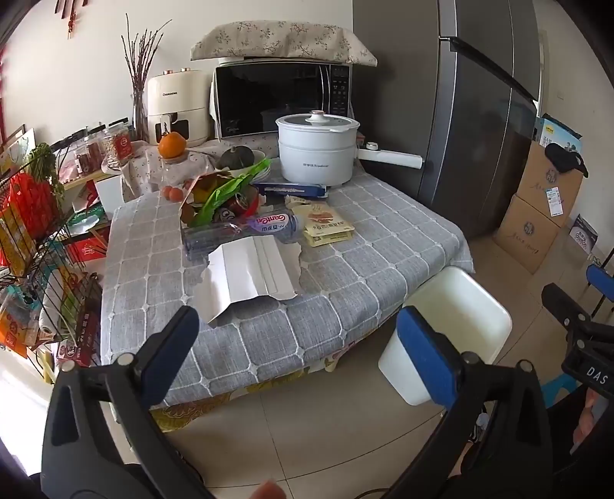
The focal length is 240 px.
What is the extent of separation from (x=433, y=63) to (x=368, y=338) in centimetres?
85.9

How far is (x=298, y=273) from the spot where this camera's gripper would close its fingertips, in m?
0.264

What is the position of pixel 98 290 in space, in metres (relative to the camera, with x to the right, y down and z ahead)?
(-0.574, 0.141, 0.490)

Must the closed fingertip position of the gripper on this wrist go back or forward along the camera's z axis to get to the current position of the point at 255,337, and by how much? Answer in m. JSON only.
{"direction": "forward", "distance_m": 0.167}

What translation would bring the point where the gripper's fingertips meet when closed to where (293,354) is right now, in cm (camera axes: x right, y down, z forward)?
(-0.5, 12.3, 17.4)

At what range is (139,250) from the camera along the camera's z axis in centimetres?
42.2

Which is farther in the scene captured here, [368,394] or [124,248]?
[368,394]

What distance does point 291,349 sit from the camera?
12.05 inches

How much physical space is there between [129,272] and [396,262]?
0.509m

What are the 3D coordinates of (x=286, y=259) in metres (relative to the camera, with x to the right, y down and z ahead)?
(-0.019, 0.030, 0.410)

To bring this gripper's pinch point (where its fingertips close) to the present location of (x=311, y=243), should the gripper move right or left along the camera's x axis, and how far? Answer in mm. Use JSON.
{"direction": "right", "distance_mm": 28}

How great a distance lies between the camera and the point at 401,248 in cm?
43.9

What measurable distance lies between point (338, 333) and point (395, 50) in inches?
36.34

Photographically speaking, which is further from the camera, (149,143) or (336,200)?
(149,143)

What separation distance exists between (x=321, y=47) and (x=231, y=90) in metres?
0.316

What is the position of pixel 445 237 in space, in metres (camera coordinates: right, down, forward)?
(0.337, -0.010, 0.461)

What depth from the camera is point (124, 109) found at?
0.669 meters

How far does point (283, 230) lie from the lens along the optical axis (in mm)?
431

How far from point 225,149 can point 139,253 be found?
0.479 meters

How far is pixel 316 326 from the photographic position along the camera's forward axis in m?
0.322

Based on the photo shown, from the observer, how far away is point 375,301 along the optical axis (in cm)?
34.8

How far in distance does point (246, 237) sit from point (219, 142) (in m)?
0.529

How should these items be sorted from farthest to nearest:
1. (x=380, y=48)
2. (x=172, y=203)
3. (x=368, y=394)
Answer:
1. (x=380, y=48)
2. (x=172, y=203)
3. (x=368, y=394)

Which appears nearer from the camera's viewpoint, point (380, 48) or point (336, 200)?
point (336, 200)

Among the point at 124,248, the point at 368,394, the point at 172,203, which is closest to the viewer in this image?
the point at 124,248

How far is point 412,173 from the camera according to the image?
0.737 metres

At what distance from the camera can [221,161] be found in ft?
1.994
